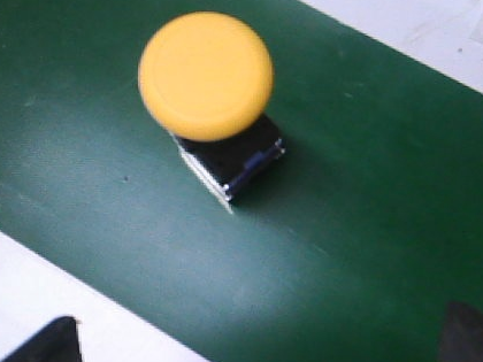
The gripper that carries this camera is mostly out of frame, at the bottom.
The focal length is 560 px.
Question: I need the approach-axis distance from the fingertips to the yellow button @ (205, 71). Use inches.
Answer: The yellow button @ (205, 71) is 2.3in ahead.

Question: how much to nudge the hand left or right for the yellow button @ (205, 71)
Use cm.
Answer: Something like 1.7cm left.

